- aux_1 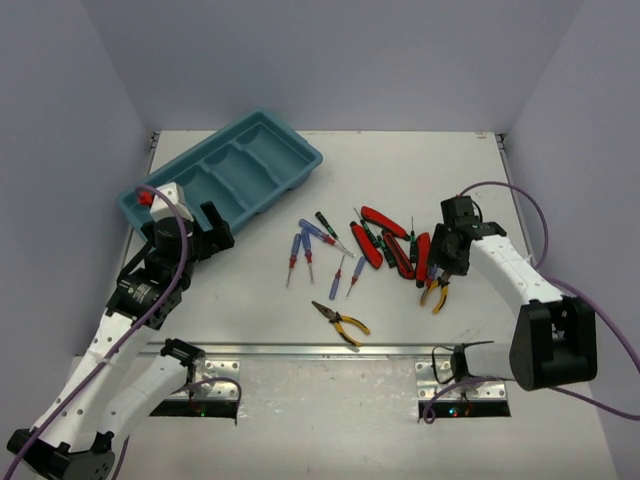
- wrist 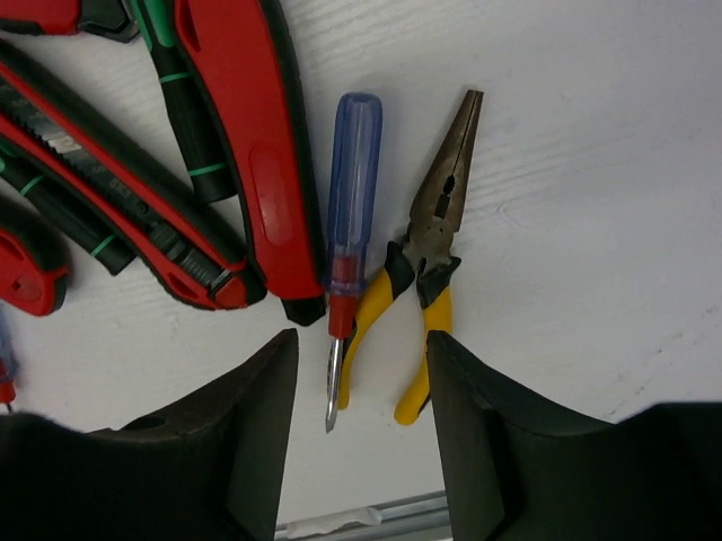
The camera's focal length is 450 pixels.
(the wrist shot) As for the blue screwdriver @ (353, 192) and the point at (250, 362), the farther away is the blue screwdriver @ (353, 192).
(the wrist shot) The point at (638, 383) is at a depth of 23.8 centimetres.
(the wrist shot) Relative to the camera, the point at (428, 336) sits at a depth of 21.2 centimetres.
